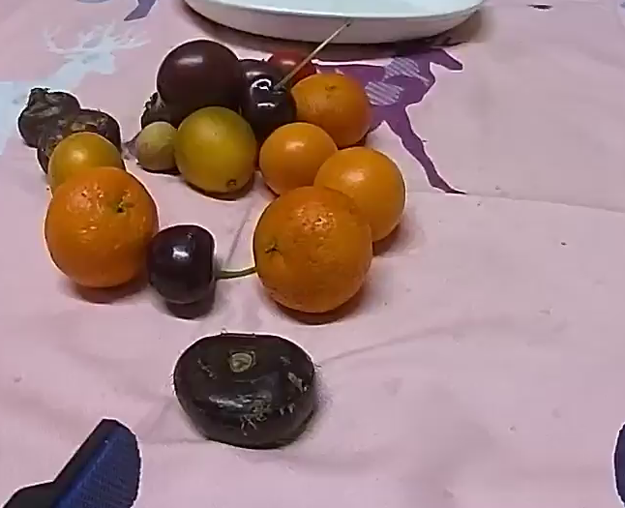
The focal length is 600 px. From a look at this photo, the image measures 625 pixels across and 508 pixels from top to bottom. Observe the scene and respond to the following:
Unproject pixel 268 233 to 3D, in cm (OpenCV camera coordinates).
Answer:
(-1.5, -0.7, 20.6)

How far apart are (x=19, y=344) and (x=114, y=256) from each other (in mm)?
49

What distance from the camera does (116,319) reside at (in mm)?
213

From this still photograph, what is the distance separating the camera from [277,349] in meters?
0.179

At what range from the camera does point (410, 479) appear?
0.516ft

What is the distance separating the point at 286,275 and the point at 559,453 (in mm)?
106

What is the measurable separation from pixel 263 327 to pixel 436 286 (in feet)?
0.221

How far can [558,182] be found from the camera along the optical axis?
0.280m

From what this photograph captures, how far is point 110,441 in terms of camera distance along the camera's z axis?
0.328 feet

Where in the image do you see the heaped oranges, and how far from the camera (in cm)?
[313,247], 19.6 cm

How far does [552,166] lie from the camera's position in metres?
0.290

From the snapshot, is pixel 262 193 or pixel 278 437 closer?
pixel 278 437

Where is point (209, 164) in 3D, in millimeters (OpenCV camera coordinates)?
(-45, -39, 257)

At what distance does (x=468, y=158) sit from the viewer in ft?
0.975

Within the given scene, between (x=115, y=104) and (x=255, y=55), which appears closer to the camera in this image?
(x=115, y=104)

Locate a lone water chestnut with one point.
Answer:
[246,390]

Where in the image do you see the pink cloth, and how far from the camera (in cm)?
[570, 373], 19.0 cm

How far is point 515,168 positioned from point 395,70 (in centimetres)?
12.4

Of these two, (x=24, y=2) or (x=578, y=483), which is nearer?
(x=578, y=483)

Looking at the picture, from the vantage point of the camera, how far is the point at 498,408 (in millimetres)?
180
